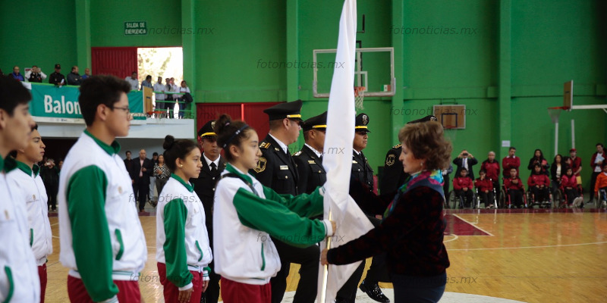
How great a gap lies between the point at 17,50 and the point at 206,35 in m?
6.30

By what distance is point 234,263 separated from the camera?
8.52 ft

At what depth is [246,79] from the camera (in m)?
16.9

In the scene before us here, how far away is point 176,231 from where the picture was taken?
305cm

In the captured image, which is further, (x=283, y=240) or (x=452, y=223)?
(x=452, y=223)

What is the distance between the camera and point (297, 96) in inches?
640

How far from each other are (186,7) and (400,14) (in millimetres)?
6686

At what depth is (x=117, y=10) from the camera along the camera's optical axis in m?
17.2

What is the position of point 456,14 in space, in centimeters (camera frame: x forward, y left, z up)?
(1622, -471, 424)

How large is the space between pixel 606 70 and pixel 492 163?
17.3 feet

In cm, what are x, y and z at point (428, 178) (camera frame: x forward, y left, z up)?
(245, -58, -13)

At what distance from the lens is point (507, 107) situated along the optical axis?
15.8 meters

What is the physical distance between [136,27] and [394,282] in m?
16.4

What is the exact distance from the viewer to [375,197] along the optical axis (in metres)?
3.02

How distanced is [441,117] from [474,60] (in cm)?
204

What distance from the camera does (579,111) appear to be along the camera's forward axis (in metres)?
16.0

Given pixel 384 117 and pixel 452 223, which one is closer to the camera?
pixel 452 223

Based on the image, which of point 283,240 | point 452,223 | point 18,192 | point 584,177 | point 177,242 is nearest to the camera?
point 18,192

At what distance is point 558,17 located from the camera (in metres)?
16.0

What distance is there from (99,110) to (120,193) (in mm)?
339

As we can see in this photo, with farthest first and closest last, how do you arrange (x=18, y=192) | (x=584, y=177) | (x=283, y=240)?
(x=584, y=177) → (x=283, y=240) → (x=18, y=192)

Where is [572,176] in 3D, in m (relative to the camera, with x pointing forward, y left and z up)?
(13.53, -6.92, -0.65)

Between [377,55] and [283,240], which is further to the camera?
[377,55]
